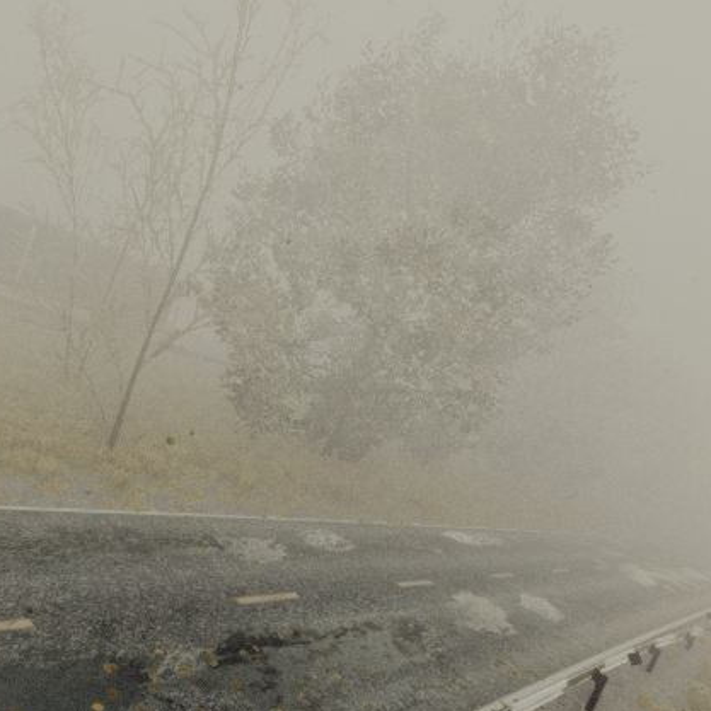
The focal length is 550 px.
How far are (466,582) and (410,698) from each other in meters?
7.04

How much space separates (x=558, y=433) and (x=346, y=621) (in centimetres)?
2964

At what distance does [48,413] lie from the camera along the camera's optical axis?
50.0 ft

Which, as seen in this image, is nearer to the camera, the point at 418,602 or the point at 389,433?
the point at 418,602

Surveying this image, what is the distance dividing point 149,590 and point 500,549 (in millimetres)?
15464

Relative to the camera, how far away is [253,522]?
13.8 metres

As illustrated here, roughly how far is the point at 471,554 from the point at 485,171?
13.9 m

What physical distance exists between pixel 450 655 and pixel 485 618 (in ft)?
9.66

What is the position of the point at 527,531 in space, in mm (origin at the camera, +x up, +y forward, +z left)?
(-8833, 26983, -8521)

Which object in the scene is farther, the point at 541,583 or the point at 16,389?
the point at 541,583

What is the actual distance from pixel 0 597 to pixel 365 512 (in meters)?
13.6

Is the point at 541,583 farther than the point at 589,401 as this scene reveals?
No

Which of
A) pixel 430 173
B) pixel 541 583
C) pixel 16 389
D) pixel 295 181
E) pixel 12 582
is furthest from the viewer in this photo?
pixel 295 181

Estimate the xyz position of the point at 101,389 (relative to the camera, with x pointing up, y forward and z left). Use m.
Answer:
(-1.40, 20.94, 10.00)

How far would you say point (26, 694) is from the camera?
583cm

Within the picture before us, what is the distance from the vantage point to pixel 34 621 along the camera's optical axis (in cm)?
700

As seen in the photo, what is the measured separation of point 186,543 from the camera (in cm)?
1111

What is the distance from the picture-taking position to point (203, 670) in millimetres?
7414

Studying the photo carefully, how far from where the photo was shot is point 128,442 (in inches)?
652

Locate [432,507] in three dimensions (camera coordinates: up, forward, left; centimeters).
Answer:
(-690, 2426, -341)

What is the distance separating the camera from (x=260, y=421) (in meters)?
21.1

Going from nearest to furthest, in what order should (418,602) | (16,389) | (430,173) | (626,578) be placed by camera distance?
1. (418,602)
2. (16,389)
3. (430,173)
4. (626,578)

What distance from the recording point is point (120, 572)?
9001 millimetres
